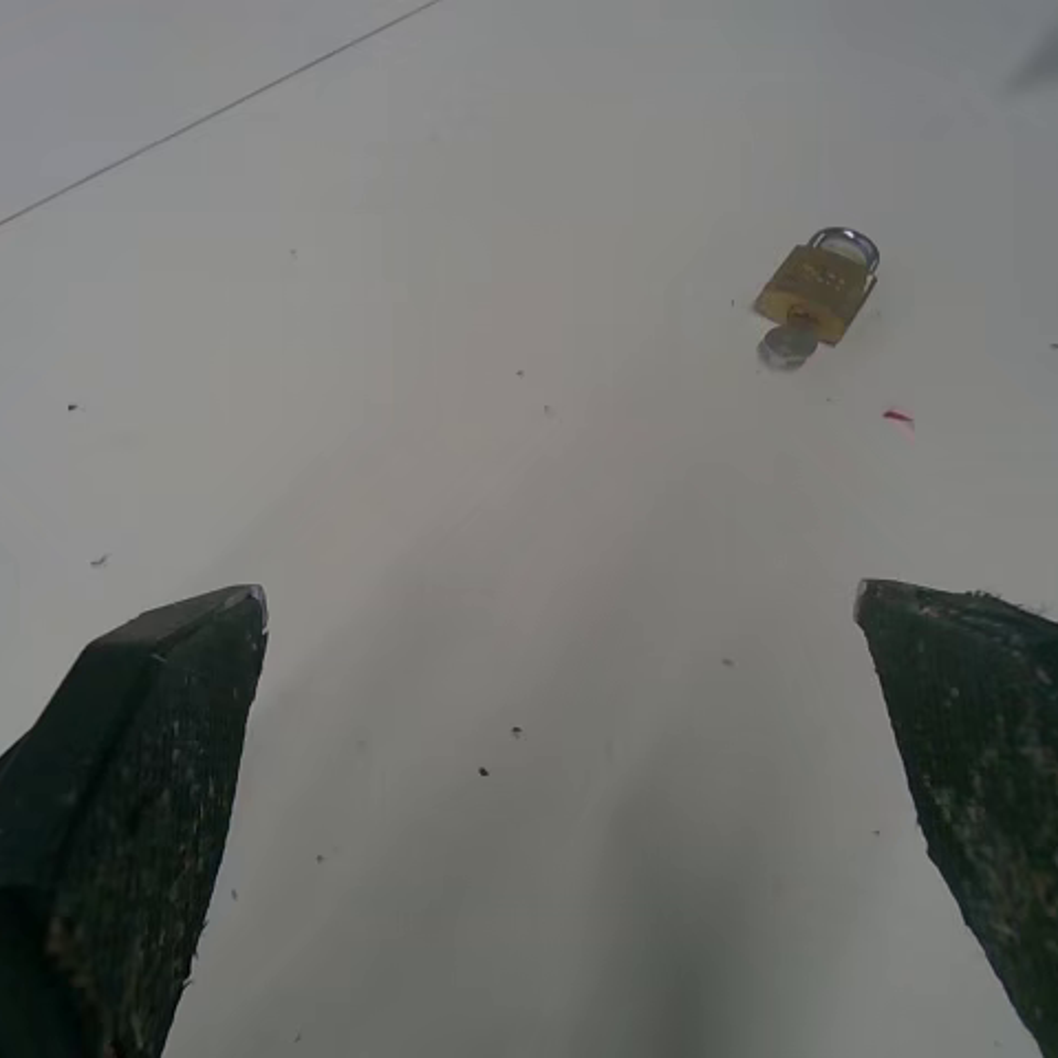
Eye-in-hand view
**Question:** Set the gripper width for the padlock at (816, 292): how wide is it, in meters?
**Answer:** 0.023 meters

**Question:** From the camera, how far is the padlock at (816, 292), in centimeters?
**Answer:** 21.7 centimeters

